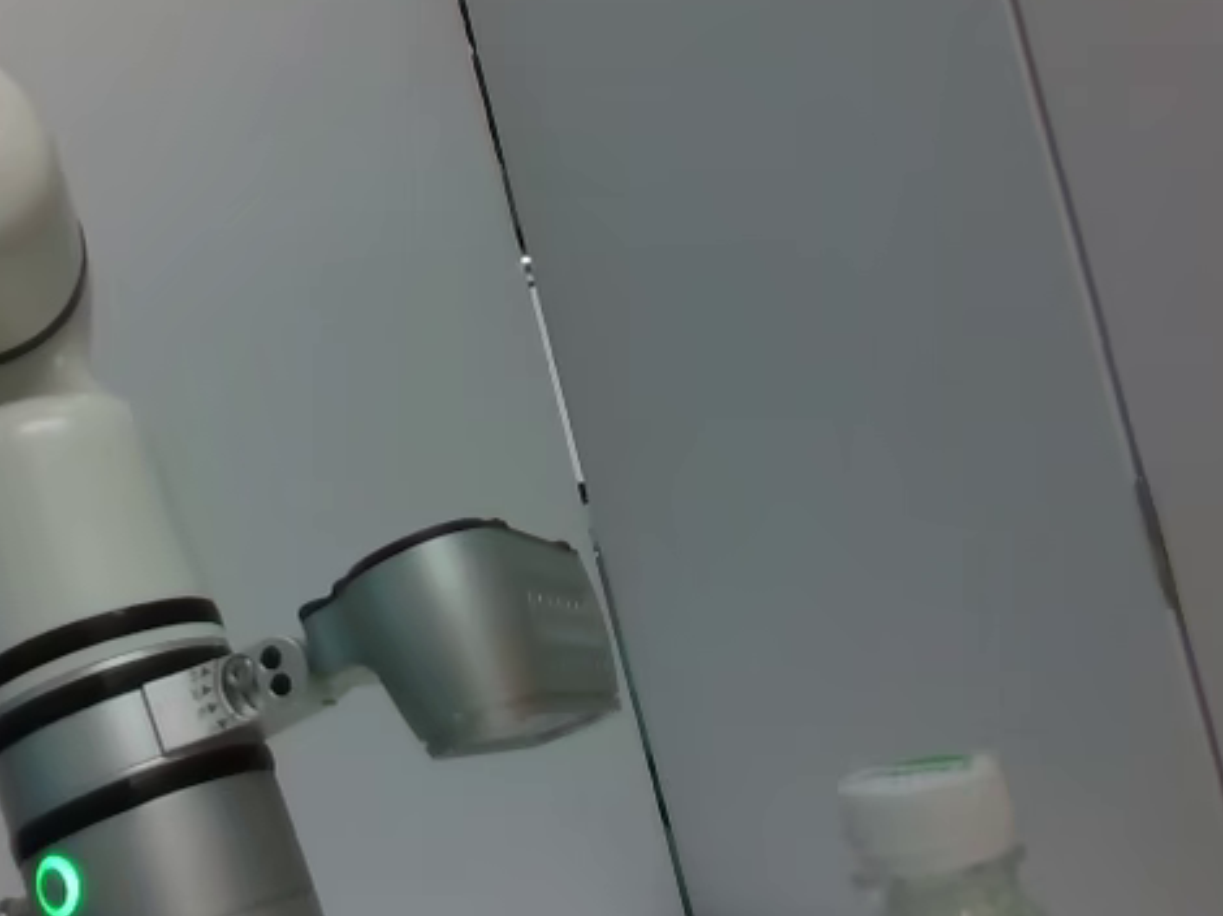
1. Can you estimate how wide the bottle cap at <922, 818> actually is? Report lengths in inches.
Around 0.9 inches, I'd say.
